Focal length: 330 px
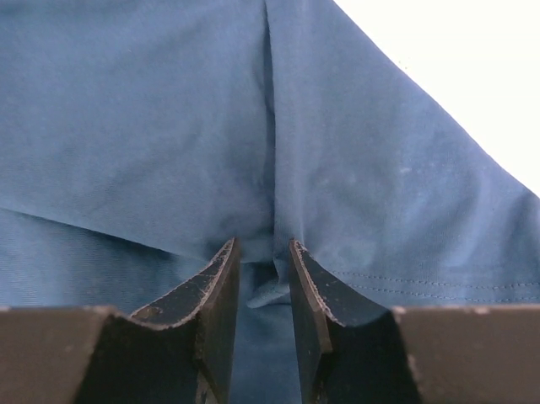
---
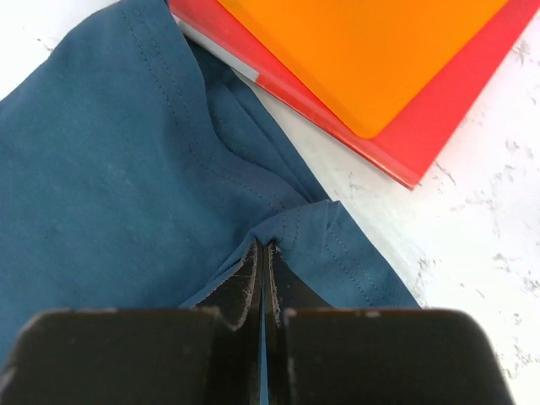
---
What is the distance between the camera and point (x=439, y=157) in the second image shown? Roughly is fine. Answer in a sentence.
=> The depth of point (x=439, y=157) in the second image shown is 17 centimeters.
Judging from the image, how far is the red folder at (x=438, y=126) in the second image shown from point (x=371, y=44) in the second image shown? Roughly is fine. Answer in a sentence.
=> The segment joining the red folder at (x=438, y=126) in the second image shown and point (x=371, y=44) in the second image shown has a length of 5 centimeters.
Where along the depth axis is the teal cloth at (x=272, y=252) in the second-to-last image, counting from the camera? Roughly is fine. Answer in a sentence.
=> By my estimate, the teal cloth at (x=272, y=252) in the second-to-last image is 15 centimeters from the camera.
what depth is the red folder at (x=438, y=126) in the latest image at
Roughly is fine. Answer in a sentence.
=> Relative to the camera, the red folder at (x=438, y=126) in the latest image sits at a depth of 14 centimeters.
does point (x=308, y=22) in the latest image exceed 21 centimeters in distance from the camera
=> no
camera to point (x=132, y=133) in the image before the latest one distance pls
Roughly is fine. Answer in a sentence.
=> The camera's distance to point (x=132, y=133) in the image before the latest one comes out to 14 centimeters.
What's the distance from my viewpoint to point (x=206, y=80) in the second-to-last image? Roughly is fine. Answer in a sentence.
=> Seen from the camera, point (x=206, y=80) in the second-to-last image lies at a depth of 15 centimeters.
